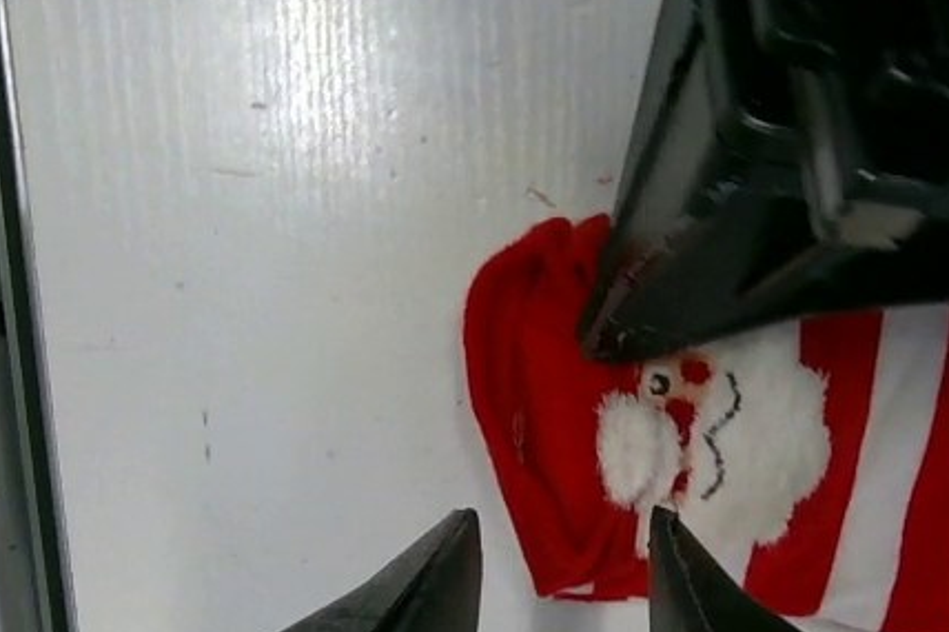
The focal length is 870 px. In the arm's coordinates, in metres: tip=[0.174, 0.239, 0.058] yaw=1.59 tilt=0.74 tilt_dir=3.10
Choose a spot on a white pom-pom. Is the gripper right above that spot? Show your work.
White pom-pom: at (635, 442)
Going straight down, the gripper lands at: (559, 489)
Gap right in the image: about 0.016 m
Gap up in the image: about 0.010 m
Image right, in the arm's axes = (cos(yaw), sin(yaw)) = (cos(1.59), sin(1.59)) = (-0.019, 1.000)
Image up, in the arm's axes = (-sin(yaw), cos(yaw)) = (-1.000, -0.019)
Move = gap right * image right + gap up * image up = 0.016 * (-0.019, 1.000) + 0.010 * (-1.000, -0.019) = (-0.010, 0.016) m
Goal = tip + move = (0.174, 0.239) + (-0.010, 0.016) = (0.164, 0.255) m
Distance to move = sqrt((-0.010)^2 + 0.016^2) = 0.019 m
Lined up (within 0.02 m)? 0.019 < 0.02, so yes
